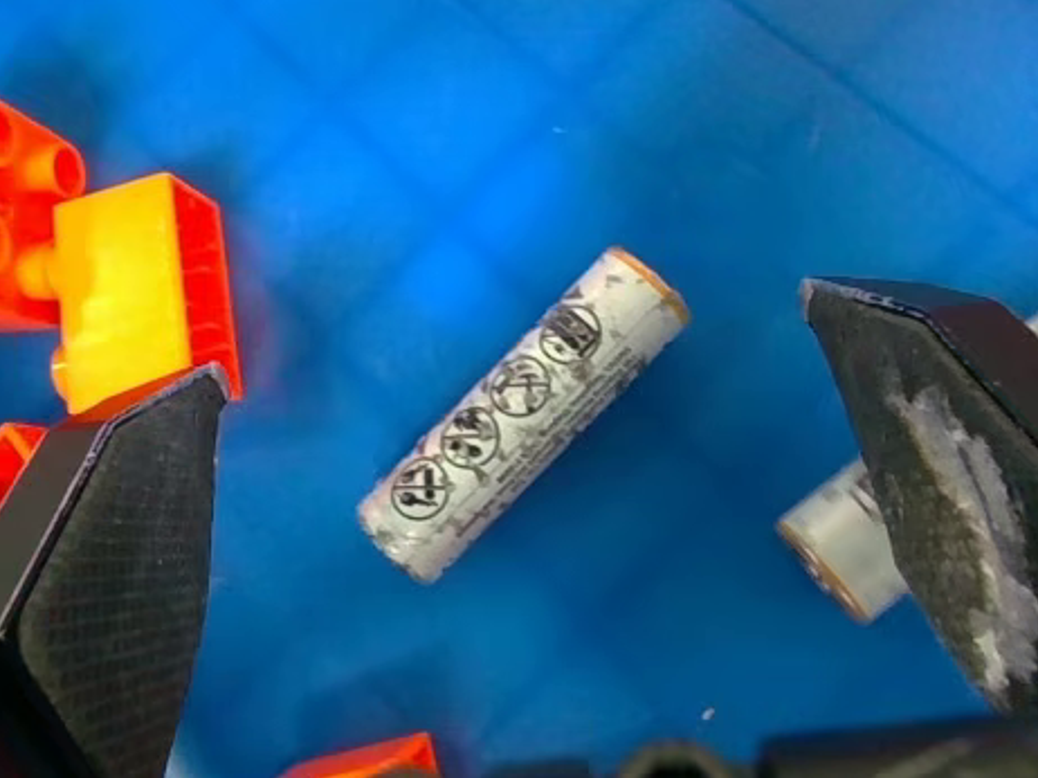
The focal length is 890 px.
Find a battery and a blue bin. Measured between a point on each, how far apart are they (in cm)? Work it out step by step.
Battery: pixel (616, 318), depth ≈ 11.9 cm
Blue bin: pixel (717, 64), depth ≈ 13.2 cm
Offset across the image ≈ 4.2 cm
Depth offset = 13.2 − 11.9 = 1.3 cm
Distance = √(offset across the image² + depth offset²) = √(4.2² + 1.3²) = 4.4 cm
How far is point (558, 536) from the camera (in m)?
0.12
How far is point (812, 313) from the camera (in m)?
0.10
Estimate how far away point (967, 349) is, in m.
0.07
